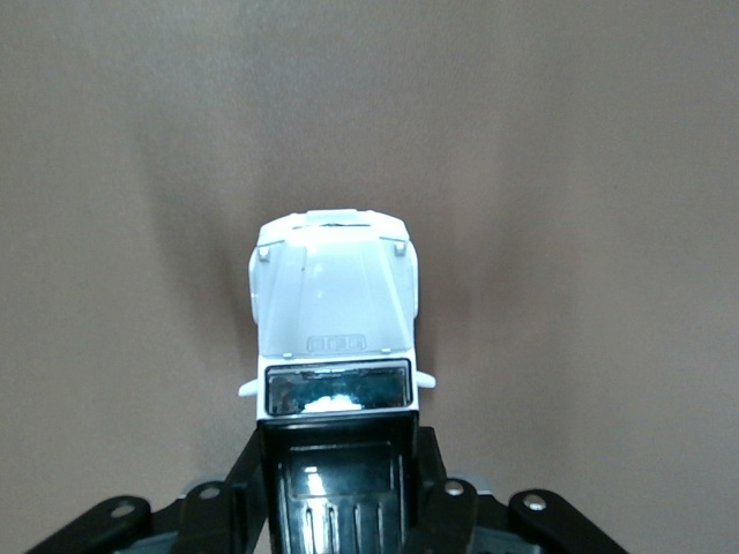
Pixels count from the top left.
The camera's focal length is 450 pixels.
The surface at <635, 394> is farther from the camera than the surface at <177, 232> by 3.0 cm.
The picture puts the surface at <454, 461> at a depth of 17.9 cm.
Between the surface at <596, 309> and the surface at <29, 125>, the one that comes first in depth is the surface at <29, 125>.
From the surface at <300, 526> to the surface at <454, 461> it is 7.8 cm.
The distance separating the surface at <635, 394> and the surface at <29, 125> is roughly 23.7 cm.
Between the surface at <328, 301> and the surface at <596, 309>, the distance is 10.7 cm.
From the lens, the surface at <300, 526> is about 12.1 cm away.
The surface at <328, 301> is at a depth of 12.7 cm.
